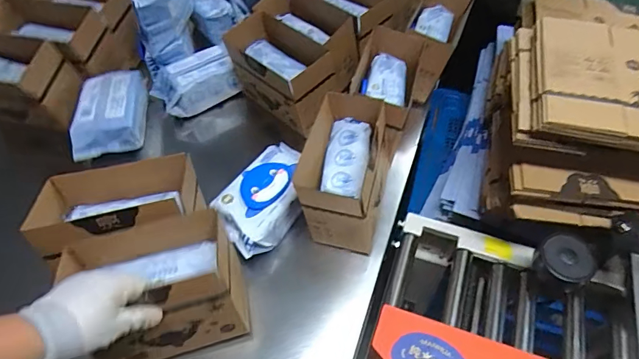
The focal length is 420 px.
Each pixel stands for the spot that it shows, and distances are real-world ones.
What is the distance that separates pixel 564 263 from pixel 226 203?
505 millimetres

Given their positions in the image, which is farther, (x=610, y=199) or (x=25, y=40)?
(x=25, y=40)

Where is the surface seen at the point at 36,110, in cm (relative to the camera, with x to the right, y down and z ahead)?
(-53.0, -13.2, 82.5)

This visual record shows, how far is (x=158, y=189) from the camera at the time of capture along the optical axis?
645mm

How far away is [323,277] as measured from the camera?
2.325ft

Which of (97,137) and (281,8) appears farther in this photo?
(281,8)

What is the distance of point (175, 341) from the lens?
0.577 meters

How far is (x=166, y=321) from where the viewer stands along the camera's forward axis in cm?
53.3

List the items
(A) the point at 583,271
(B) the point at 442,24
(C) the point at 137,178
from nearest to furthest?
1. (A) the point at 583,271
2. (C) the point at 137,178
3. (B) the point at 442,24

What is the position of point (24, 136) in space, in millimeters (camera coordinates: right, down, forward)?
(-607, -91, 912)

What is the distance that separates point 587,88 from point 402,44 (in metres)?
0.346

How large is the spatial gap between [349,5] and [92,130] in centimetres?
55.1

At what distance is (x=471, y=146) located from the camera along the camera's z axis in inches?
34.75

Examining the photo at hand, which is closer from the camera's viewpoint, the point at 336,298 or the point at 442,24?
the point at 336,298

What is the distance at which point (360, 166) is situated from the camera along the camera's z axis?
64.6 centimetres

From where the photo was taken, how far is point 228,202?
0.676m

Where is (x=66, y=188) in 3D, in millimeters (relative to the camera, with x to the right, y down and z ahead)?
(-354, 11, 617)

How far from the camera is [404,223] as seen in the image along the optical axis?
0.745 m

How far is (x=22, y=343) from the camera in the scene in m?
0.413

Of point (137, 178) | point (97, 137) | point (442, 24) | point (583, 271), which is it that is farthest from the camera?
point (442, 24)

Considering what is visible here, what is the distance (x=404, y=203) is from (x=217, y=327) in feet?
1.228

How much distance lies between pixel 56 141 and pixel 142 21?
32.2cm

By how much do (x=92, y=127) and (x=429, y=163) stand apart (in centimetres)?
77.2
